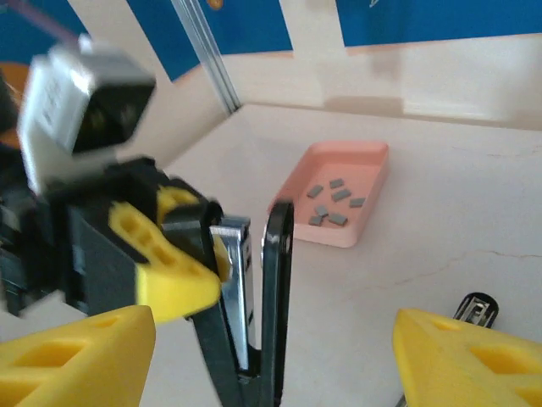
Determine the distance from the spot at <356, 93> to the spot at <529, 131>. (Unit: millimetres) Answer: 292 mm
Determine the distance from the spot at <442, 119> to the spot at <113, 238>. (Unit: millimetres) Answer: 575 mm
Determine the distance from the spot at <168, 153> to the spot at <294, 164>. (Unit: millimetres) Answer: 398 mm
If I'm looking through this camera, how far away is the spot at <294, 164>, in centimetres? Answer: 60.6 cm
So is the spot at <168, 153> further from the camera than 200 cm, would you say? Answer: no
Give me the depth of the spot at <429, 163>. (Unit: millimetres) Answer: 489 mm
